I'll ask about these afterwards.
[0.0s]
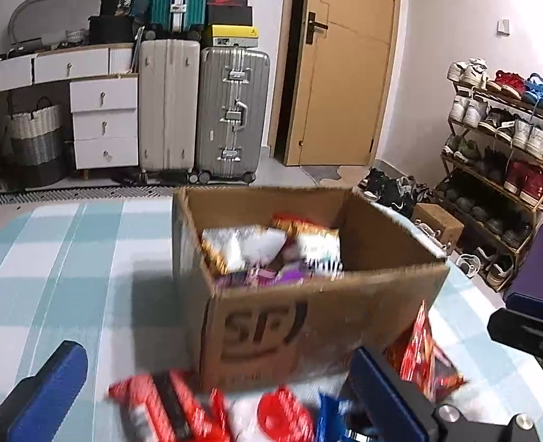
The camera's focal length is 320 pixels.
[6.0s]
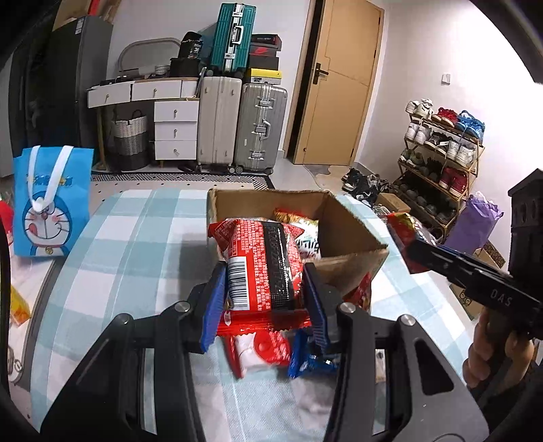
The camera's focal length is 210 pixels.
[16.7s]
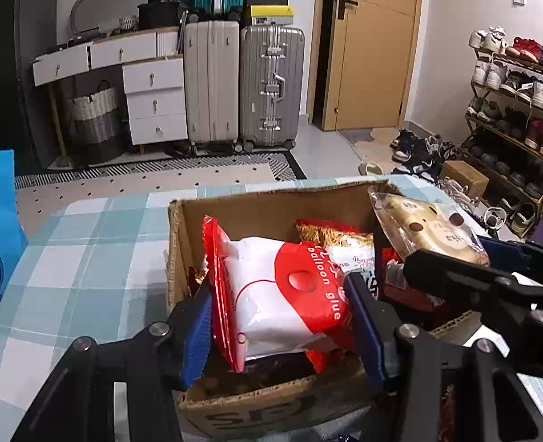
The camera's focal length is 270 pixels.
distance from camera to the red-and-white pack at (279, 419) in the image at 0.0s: 0.249 m
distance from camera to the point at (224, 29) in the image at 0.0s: 2.099 m
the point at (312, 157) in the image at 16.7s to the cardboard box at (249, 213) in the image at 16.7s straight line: 2.050 m
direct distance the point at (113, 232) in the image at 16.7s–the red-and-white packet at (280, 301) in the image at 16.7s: 0.444 m
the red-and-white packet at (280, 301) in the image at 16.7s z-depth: 0.109 m
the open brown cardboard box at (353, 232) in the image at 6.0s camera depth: 0.386 m
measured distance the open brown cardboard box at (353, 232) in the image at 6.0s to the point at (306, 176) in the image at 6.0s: 2.441 m
